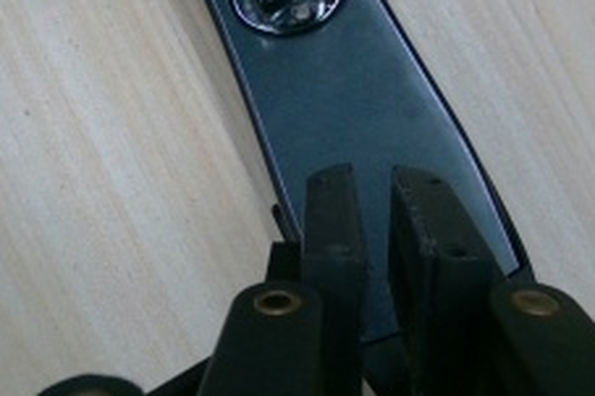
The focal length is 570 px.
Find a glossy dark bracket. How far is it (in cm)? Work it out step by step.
Location: (339, 93)
Edge pixels: (250, 109), (400, 29)
Span in pixels = √((400 − 250)² + (109 − 29)²) = 170 px
Real span ≈ 4.1 cm
Distance from the camera = focal length × real span / span in pixels = 570 × 4.1 / 170 = 13.7 cm
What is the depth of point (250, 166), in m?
0.146
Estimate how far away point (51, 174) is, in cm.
14.4
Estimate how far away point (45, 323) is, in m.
0.140
